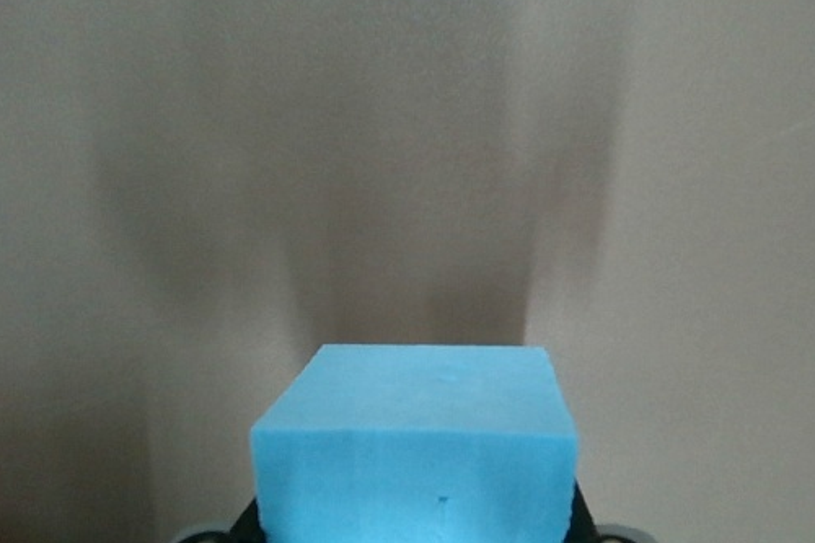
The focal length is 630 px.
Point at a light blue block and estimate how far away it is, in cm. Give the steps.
Location: (414, 465)
Opposite edges: (258, 501), (571, 501)
Apparent size = 571 − 258 = 313 px
Actual size ≈ 5.8 cm
Distance = focal length × actual size ÷ apparent size = 630 × 5.8 ÷ 313 = 11.7 cm
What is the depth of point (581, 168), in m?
0.186
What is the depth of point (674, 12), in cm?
17.6
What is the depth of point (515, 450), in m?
0.114
